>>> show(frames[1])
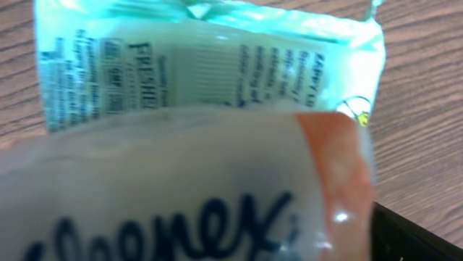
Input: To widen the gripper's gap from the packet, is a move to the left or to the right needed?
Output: right
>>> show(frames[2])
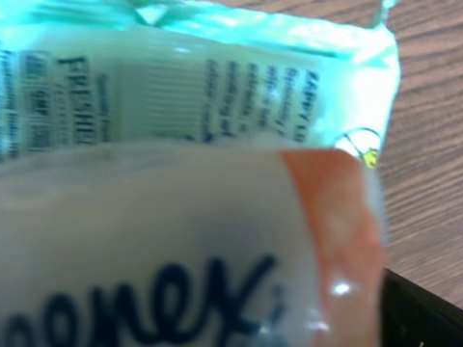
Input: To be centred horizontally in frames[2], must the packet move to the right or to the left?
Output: right
